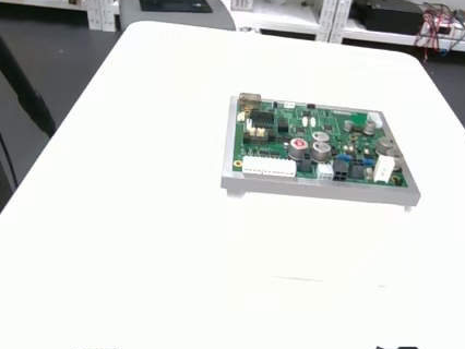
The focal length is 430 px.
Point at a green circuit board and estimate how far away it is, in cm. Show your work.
Position in the image: (355, 145)
Edge pixels: (235, 132), (397, 148)
Span in pixels = sqrt((397 - 235)**2 + (148 - 132)**2) = 163 px
Real span ~ 17.9 cm
Depth = focal length * real span / span in pixels = 430 * 17.9 / 163 = 47.2 cm
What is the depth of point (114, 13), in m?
2.434
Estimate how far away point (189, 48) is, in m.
1.004
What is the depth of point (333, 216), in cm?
44.9
